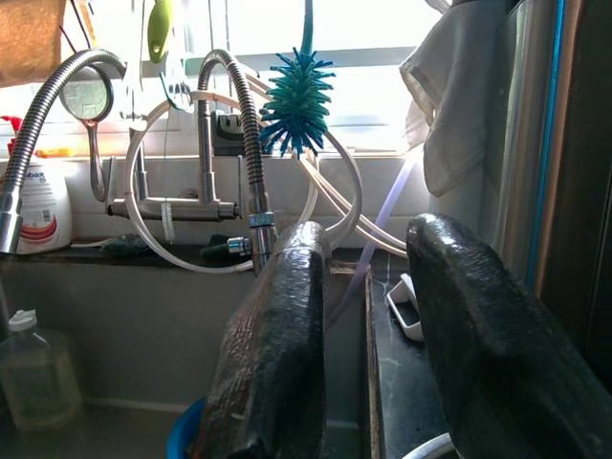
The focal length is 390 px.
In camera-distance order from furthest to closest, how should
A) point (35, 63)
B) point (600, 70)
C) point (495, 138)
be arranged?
1. point (35, 63)
2. point (495, 138)
3. point (600, 70)

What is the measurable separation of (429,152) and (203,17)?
0.38m

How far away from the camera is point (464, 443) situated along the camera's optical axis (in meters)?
0.07

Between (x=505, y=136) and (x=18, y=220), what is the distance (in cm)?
38.6

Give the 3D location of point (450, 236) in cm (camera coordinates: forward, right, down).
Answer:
(7.9, 3.0, 0.4)

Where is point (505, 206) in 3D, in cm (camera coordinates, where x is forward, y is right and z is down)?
(26.2, 13.8, -0.9)

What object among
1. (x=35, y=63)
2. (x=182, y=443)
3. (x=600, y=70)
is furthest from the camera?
(x=35, y=63)

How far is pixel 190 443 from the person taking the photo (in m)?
0.44

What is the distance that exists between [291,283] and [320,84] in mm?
276

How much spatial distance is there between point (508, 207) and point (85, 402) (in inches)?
23.57

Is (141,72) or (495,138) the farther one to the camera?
(141,72)

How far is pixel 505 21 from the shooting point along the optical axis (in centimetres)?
27.5

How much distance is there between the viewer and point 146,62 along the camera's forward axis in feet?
1.49

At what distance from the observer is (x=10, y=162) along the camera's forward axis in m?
0.32

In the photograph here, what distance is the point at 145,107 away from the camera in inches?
18.55

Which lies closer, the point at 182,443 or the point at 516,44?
the point at 516,44

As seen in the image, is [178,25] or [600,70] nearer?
[600,70]

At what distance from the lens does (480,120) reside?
0.31 m

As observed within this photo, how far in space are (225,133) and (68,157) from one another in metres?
0.26

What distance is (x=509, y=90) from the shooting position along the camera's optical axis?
270 millimetres

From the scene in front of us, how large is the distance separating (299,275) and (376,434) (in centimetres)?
16.8

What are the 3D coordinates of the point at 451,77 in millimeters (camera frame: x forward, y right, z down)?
(319, 123, -119)

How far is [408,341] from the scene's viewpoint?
0.913 ft
